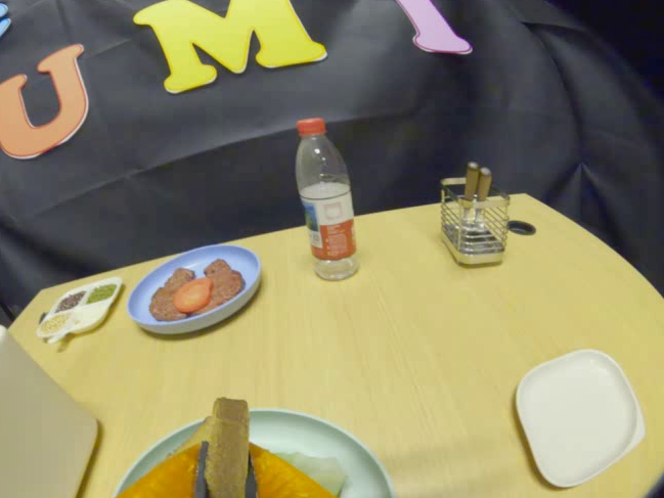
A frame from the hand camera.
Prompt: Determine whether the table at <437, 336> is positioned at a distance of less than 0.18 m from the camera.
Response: No.

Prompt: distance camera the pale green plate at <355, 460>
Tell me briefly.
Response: That's 0.190 m.

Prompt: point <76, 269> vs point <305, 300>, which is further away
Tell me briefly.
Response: Probably point <76, 269>.

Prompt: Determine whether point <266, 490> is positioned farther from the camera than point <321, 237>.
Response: No.

